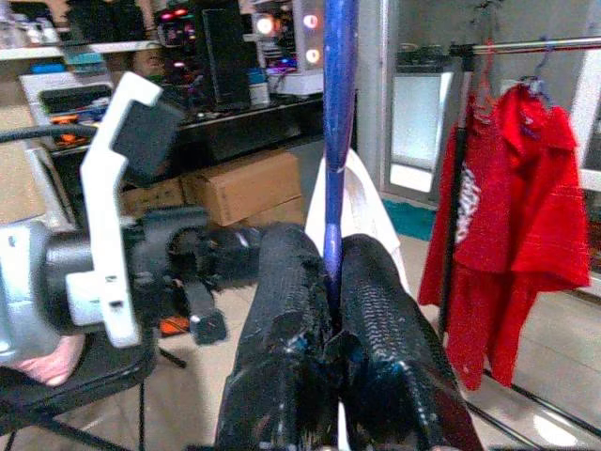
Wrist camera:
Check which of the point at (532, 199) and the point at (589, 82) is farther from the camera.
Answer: The point at (589, 82).
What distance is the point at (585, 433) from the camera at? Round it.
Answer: Around 0.90 m.
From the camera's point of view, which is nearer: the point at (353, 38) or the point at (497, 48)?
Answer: The point at (353, 38).
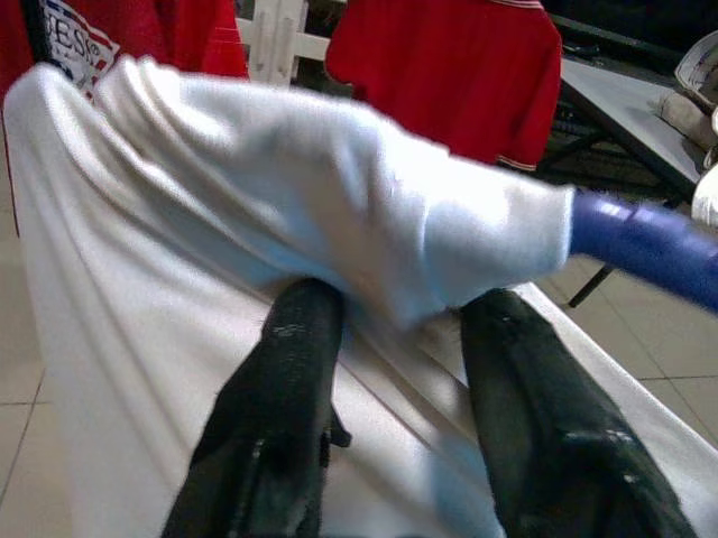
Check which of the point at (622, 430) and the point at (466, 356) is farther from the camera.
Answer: The point at (466, 356).
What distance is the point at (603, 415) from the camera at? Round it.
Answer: Around 0.06 m.
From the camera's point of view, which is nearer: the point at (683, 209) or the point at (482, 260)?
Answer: The point at (482, 260).
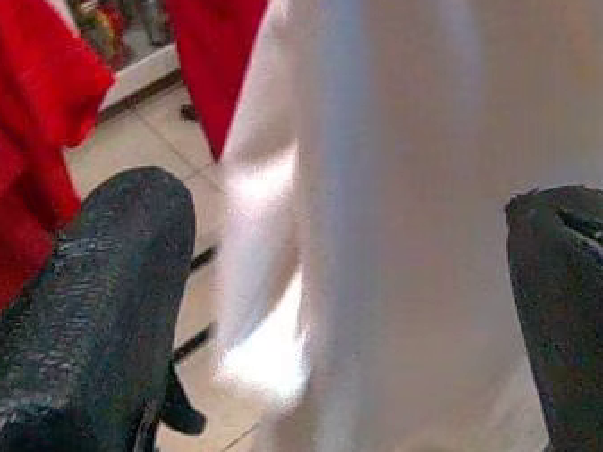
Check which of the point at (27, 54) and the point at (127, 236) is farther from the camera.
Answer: The point at (27, 54).
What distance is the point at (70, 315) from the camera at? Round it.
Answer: Around 0.07 m.
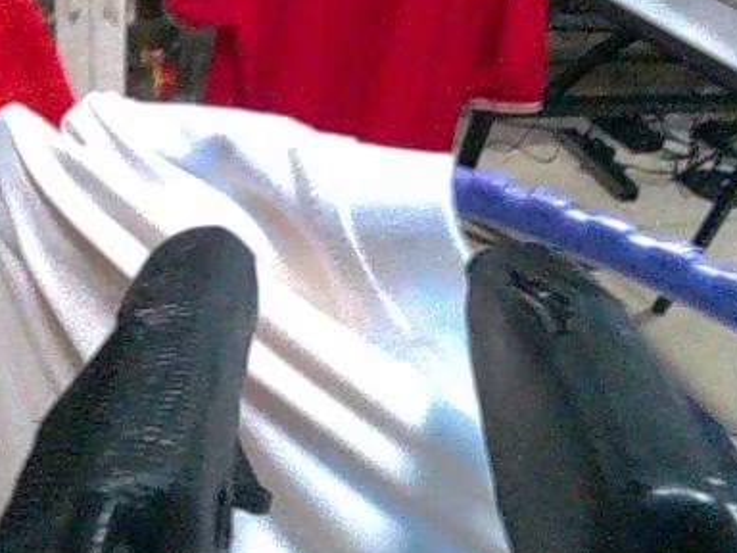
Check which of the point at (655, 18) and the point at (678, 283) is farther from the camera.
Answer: The point at (655, 18).
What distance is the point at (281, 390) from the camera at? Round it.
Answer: Around 0.12 m.
